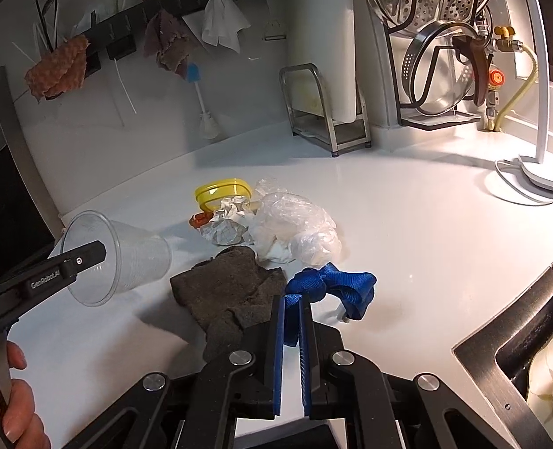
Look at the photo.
**Question:** How much distance separates the camera from pixel <518, 268>?
Options: 17.1 cm | 30.9 cm | 9.4 cm
**Answer:** 17.1 cm

**Question:** Depth difference? pixel <246, 279> vs. pixel <316, 396>.
Options: 17.8 cm | 37.1 cm
**Answer:** 17.8 cm

**Question:** Give me the depth of pixel <160, 379>.
Options: 12.9 cm | 6.1 cm | 1.4 cm | 2.9 cm
**Answer:** 6.1 cm

**Question:** In this photo, does pixel <303, 228> lie less than 36 cm from the point the shot was taken from?
Options: No | Yes
**Answer:** Yes

**Question:** Pixel <372, 360> to pixel <160, 379>, how far?
Options: 34.3 cm | 22.2 cm | 14.4 cm
**Answer:** 14.4 cm

**Question:** Let me know how far beyond pixel <372, 360> pixel <473, 237> sits along the viewing direction.
Options: 6.3 cm | 4.1 cm
**Answer:** 6.3 cm

